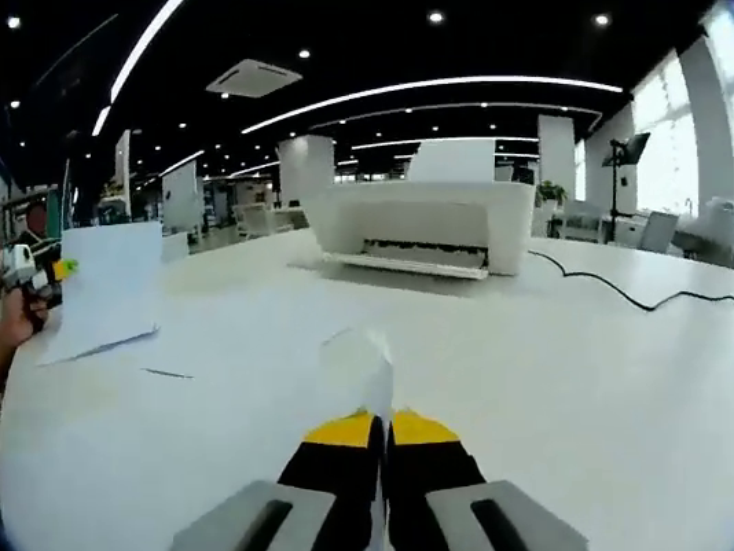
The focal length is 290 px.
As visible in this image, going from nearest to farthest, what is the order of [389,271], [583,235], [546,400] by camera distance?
[546,400]
[389,271]
[583,235]

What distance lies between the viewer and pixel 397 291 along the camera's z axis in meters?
0.387

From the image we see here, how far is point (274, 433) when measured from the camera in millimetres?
148

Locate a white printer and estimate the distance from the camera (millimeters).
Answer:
(417,223), 484 millimeters

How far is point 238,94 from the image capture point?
3059mm

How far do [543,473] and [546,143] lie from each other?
579.9 centimetres

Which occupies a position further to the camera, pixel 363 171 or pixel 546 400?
pixel 363 171

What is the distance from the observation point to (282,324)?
0.299m

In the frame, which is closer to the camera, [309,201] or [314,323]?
[314,323]

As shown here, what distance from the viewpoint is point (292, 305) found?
0.355 m

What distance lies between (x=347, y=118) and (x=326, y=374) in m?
6.038

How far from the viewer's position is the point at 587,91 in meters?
2.971

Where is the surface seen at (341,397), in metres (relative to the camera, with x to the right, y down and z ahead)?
(-0.018, 0.082, 0.183)

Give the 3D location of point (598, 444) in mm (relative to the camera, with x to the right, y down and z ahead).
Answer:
(131, 96, 103)

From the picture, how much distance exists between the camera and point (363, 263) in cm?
46.3

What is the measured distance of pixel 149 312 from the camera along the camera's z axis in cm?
33.8

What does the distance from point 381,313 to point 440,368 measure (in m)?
0.121

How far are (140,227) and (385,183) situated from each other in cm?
42.1

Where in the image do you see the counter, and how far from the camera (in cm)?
[602,374], 16.2 cm
